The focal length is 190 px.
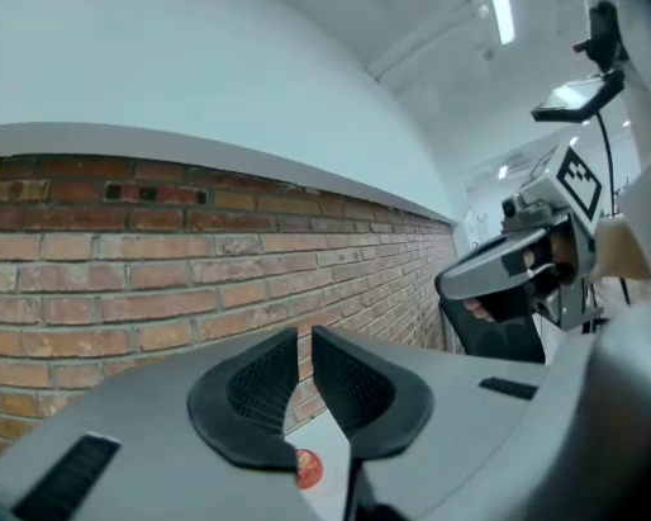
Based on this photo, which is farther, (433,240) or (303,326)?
(433,240)

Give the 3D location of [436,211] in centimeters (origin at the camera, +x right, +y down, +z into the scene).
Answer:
(86.2, -36.4, 135.3)

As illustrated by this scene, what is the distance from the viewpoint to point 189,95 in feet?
0.74

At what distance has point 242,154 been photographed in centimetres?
33.0

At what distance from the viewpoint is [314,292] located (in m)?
0.55

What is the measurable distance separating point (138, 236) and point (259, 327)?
32.1 centimetres

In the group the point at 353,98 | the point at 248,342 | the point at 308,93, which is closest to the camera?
the point at 248,342

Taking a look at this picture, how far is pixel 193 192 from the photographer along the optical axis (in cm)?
34.9

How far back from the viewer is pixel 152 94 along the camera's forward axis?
17.5 centimetres

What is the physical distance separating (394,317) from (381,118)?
44.62 inches

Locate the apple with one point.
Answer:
(307, 468)

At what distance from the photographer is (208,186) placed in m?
0.38

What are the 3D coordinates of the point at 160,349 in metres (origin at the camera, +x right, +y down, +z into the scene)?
(-0.297, 0.174, 0.265)

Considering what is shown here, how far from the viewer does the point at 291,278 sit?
19.89 inches

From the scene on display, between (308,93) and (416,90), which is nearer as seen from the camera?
(308,93)

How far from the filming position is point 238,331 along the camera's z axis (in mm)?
381

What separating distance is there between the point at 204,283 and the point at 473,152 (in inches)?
138.49

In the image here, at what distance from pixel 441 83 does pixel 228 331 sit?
126.63 inches
